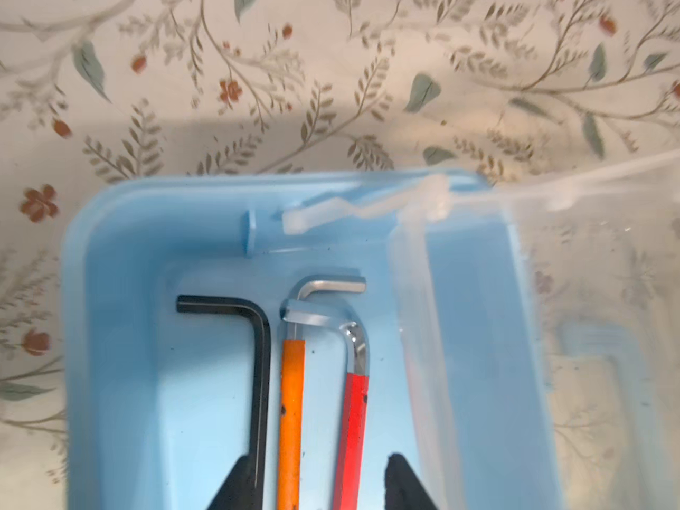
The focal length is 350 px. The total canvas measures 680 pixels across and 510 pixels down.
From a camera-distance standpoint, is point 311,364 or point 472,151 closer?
point 311,364

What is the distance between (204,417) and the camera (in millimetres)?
161

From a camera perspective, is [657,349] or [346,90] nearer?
[346,90]

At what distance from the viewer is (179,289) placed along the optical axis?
6.62 inches

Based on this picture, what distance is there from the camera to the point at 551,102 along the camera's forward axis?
0.260 meters

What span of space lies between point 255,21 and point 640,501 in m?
0.352

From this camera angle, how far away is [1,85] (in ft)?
0.543

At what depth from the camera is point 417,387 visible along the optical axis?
19.2 cm

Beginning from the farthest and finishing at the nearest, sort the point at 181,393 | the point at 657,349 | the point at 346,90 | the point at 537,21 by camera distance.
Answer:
the point at 537,21, the point at 657,349, the point at 346,90, the point at 181,393

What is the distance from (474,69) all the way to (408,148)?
0.249 feet

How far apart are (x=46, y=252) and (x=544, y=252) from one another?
27.7 cm

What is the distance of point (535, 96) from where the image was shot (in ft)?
0.843

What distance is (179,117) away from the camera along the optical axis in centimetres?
18.7

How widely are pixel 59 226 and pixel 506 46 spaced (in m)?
0.291

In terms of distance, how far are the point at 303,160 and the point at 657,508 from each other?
0.949 feet

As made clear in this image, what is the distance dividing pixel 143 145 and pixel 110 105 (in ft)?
0.083

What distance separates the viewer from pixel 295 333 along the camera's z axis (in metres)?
0.178

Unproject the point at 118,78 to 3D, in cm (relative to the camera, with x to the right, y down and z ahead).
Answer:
(-11.5, -8.5, 18.2)

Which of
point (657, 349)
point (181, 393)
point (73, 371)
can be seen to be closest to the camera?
point (73, 371)

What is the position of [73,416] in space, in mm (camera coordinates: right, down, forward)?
(-75, 42, 93)

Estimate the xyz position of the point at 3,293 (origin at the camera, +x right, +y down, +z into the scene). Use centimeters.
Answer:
(-15.2, 1.6, 15.0)

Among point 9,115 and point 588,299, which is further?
point 588,299

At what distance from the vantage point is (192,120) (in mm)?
188
